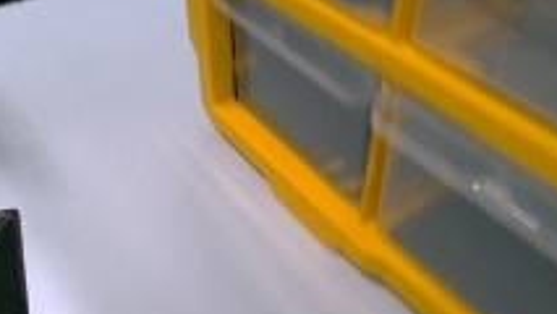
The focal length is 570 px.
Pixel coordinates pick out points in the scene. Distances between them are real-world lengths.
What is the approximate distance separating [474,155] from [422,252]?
0.070 m

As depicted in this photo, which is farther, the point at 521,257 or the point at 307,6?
the point at 307,6

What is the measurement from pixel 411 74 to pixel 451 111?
2.0 cm

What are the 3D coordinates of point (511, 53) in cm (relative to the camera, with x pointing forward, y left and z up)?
(17.7, -7.0, 3.1)

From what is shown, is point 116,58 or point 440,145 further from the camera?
point 116,58

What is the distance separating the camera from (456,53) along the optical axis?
0.194m

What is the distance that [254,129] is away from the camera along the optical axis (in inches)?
12.89

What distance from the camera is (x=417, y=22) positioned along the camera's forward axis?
203 millimetres

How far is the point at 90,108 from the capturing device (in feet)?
1.258

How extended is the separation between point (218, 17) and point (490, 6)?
0.162 meters

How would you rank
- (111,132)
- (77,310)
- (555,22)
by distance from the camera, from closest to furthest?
1. (555,22)
2. (77,310)
3. (111,132)

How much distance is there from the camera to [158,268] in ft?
0.927

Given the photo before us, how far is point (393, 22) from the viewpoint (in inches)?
8.16

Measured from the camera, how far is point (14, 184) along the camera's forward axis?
0.328 meters

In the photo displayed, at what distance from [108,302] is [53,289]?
1.19 inches

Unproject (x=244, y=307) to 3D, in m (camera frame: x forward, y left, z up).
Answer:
(0.266, 0.016, -0.072)

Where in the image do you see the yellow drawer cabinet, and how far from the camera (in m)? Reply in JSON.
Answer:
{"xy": [422, 79], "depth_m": 0.203}

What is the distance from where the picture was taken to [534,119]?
0.587 ft
